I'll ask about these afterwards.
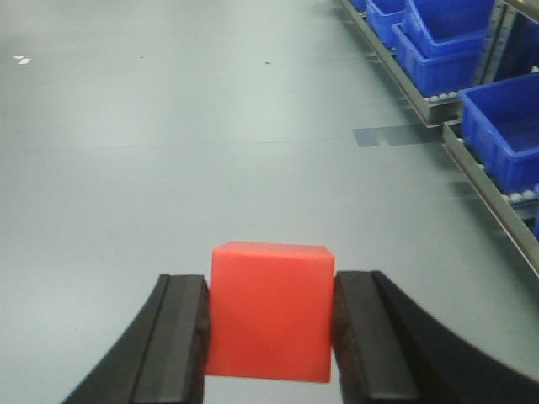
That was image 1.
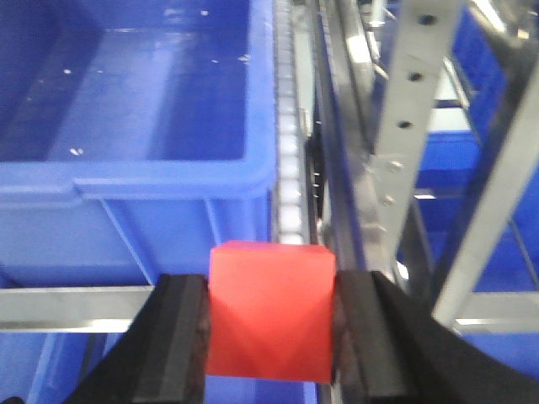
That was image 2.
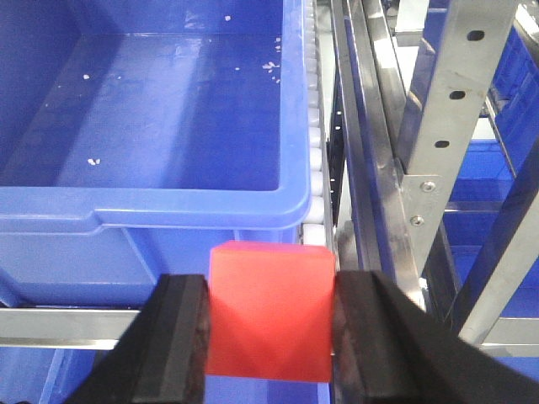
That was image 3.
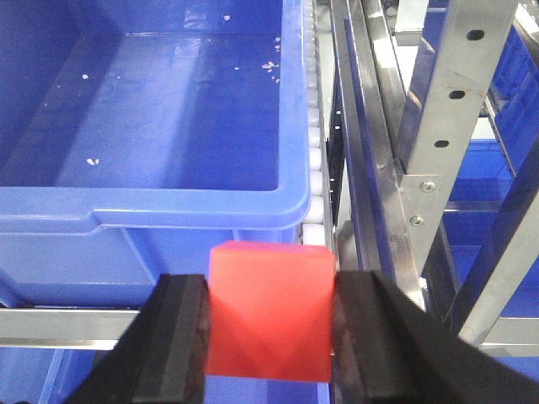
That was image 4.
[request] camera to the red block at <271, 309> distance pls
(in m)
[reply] 0.111 m
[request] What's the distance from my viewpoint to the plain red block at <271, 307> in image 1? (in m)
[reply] 0.105 m
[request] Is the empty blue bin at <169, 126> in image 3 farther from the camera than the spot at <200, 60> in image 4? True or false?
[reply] false
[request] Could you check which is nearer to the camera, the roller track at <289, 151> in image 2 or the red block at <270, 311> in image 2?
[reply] the red block
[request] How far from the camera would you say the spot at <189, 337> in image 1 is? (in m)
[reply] 0.087 m
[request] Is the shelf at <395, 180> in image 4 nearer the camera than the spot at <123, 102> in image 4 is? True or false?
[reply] true
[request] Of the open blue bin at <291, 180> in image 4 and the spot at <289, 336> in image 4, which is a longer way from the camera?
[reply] the open blue bin at <291, 180> in image 4
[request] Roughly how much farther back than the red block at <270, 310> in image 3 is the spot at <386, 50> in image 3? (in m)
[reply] 0.523 m
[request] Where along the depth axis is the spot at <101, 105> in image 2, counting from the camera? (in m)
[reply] 0.566 m
